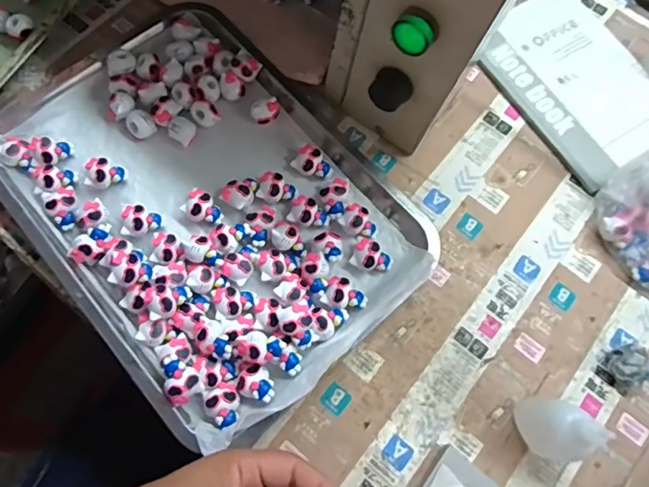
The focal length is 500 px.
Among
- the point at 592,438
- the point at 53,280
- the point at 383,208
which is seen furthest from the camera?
the point at 383,208

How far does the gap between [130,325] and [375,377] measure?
197 millimetres

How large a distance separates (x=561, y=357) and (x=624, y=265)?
9.9 centimetres

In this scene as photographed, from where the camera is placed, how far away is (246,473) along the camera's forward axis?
0.318m

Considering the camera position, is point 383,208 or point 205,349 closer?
point 205,349

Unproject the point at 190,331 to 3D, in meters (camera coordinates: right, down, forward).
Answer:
(-0.103, 0.068, 0.380)

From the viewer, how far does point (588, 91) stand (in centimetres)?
50.2

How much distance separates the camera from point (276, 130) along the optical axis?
0.455 m

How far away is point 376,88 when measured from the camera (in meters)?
0.390

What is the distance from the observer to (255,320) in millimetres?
388

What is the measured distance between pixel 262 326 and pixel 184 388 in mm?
72

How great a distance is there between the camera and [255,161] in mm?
445

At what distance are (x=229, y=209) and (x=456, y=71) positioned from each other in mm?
208

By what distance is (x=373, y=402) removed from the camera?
40.0cm

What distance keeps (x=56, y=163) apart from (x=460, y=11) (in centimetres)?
33.8

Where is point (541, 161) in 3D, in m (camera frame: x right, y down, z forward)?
(0.201, -0.076, 0.479)

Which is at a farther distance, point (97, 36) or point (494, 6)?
point (97, 36)

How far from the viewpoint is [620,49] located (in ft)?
1.689

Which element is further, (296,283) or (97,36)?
(97,36)

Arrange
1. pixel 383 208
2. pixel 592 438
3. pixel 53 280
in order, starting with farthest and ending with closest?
1. pixel 383 208
2. pixel 53 280
3. pixel 592 438

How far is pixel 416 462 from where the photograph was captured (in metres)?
0.390

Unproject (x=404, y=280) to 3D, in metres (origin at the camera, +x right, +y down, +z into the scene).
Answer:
(0.063, 0.029, 0.407)

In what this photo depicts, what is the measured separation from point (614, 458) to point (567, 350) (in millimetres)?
84
